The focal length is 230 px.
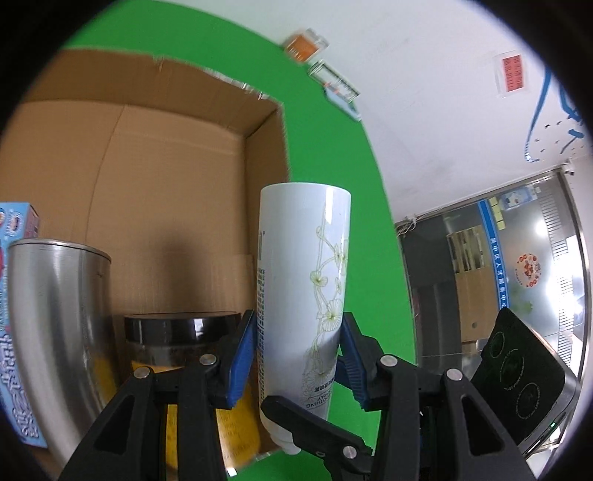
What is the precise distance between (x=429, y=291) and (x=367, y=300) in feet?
6.795

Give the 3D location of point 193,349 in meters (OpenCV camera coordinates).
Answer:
(-0.057, 0.051, 0.107)

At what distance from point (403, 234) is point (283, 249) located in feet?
8.212

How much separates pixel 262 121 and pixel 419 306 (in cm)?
237.4

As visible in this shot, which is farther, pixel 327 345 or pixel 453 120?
pixel 453 120

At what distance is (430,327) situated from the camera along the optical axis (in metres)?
1.963

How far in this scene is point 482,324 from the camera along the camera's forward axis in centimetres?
152.4

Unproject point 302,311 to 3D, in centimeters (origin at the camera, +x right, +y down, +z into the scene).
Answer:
(0.2, 2.4, 9.4)

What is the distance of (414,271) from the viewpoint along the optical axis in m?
2.189

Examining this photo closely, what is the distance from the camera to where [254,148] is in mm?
253

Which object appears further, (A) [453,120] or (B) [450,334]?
(B) [450,334]

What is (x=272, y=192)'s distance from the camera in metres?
0.096

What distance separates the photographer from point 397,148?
103.9cm

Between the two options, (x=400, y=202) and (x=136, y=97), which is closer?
(x=136, y=97)

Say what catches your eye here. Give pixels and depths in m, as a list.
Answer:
- green table (333, 147): 0.445 m
- cardboard box (156, 156): 0.180 m
- white spray bottle (302, 281): 0.094 m

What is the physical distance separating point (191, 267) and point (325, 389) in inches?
5.89

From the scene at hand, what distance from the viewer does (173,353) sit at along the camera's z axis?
0.101 m

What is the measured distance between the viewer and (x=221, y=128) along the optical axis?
0.238 metres
